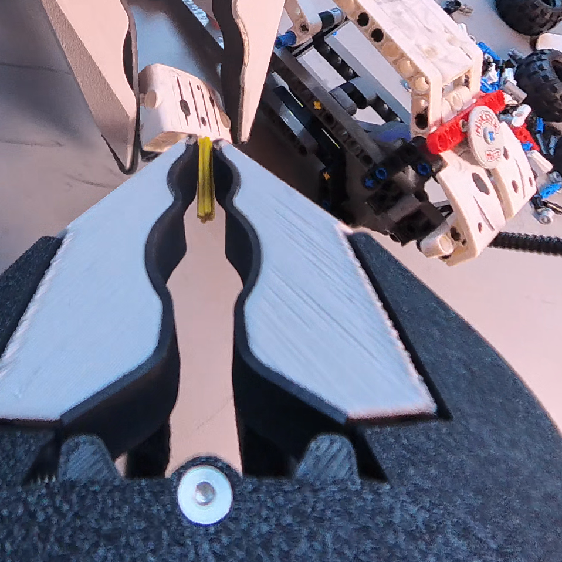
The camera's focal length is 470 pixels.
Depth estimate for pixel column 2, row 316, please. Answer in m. 0.074 metres.
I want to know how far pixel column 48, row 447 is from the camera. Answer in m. 0.061 metres.
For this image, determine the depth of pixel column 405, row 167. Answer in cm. 18.1 centimetres.
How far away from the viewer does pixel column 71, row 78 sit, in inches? 7.3 inches.
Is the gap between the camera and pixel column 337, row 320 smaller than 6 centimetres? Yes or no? No.
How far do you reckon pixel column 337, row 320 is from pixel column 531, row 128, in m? 0.336 metres.
